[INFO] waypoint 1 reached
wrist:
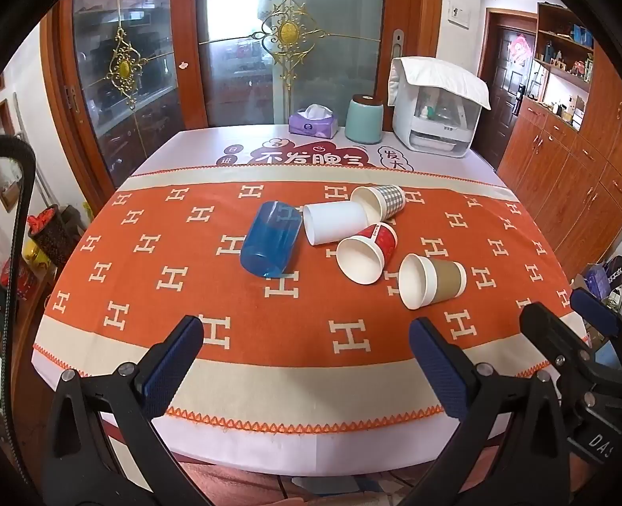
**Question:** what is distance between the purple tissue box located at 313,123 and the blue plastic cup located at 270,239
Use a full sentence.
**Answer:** The purple tissue box located at 313,123 and the blue plastic cup located at 270,239 are 49.6 centimeters apart.

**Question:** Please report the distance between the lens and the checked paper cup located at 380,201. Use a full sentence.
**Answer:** From where the picture was taken, the checked paper cup located at 380,201 is about 38.2 centimeters away.

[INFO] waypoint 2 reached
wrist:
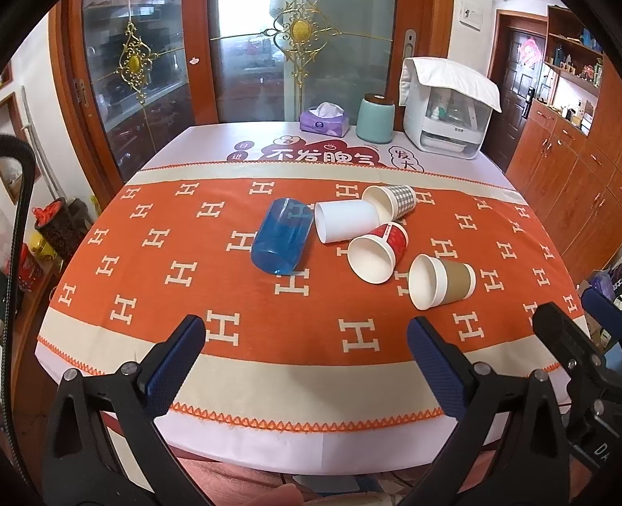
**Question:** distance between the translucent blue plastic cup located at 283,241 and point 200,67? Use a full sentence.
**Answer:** Taking depth into account, the translucent blue plastic cup located at 283,241 and point 200,67 are 75.7 centimeters apart.

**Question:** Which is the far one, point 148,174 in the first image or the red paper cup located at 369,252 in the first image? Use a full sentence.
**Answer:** From the camera's viewpoint, the farther of point 148,174 in the first image and the red paper cup located at 369,252 in the first image is point 148,174 in the first image.

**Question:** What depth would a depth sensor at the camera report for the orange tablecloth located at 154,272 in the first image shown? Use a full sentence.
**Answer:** The camera's distance to the orange tablecloth located at 154,272 in the first image shown comes out to 34.7 centimeters.

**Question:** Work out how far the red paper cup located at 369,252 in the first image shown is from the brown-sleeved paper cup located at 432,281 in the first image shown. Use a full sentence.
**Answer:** Measured point to point, the red paper cup located at 369,252 in the first image shown and the brown-sleeved paper cup located at 432,281 in the first image shown are 9.4 centimeters apart.

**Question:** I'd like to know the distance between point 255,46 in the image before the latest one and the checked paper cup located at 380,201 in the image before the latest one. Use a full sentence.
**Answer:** The segment joining point 255,46 in the image before the latest one and the checked paper cup located at 380,201 in the image before the latest one has a length of 68.7 centimeters.

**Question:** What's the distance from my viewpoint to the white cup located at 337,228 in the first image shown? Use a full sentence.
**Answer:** The white cup located at 337,228 in the first image shown appears at a camera distance of 37.3 centimeters.

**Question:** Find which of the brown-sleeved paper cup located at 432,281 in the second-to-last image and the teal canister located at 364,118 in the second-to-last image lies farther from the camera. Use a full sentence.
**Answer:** Between the brown-sleeved paper cup located at 432,281 in the second-to-last image and the teal canister located at 364,118 in the second-to-last image, the one lying at greater depth is the teal canister.

